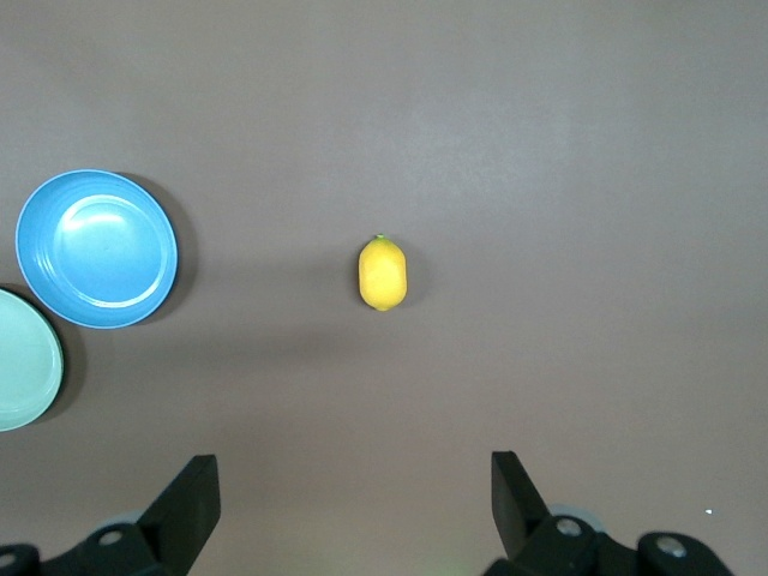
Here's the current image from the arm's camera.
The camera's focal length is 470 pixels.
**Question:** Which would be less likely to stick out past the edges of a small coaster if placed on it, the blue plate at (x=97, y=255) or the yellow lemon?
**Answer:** the yellow lemon

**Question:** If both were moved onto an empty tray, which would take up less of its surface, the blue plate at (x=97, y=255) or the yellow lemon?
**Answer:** the yellow lemon

